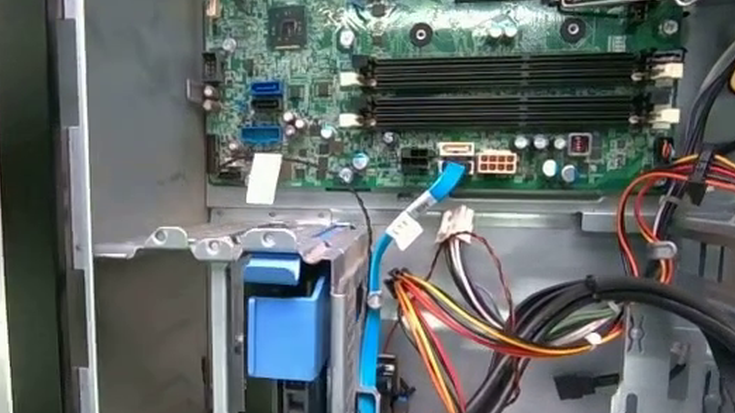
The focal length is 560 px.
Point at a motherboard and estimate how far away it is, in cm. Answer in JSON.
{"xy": [396, 34], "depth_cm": 29.6}
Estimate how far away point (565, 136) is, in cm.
28.1
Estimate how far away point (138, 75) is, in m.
0.253
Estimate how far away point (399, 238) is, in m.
0.257
